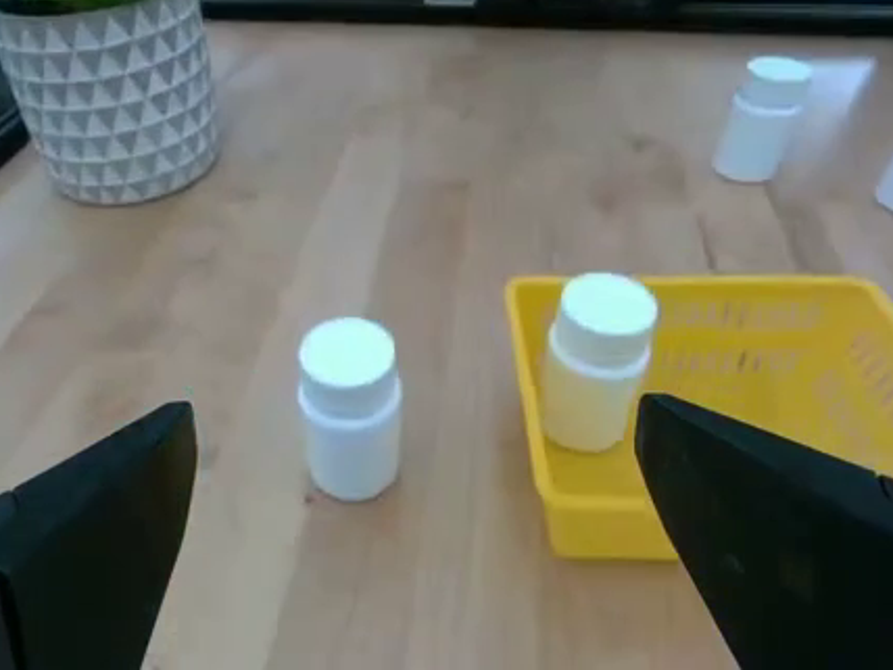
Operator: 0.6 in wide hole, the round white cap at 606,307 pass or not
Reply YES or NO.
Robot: NO
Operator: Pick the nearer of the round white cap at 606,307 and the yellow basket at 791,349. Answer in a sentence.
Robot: Weighing the round white cap at 606,307 against the yellow basket at 791,349 for camera distance, the nearer is the round white cap.
